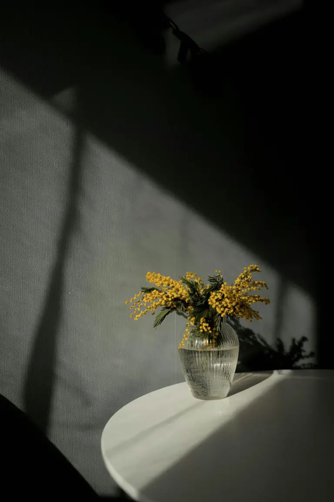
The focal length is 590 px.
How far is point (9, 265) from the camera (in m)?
1.584
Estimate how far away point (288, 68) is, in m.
1.912
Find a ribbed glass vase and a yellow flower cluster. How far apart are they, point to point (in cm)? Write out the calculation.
Ribbed glass vase: at (210, 364), depth: about 143.9 cm
Yellow flower cluster: at (189, 301), depth: about 148.5 cm
Difference across the image: about 15.7 cm
Depth difference = 148.5 - 143.9 = 4.6 cm
Total distance = sqrt(difference across the image^2 + depth difference^2) = sqrt(15.7^2 + 4.6^2) = 16.4 cm
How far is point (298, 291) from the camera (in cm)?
188.4
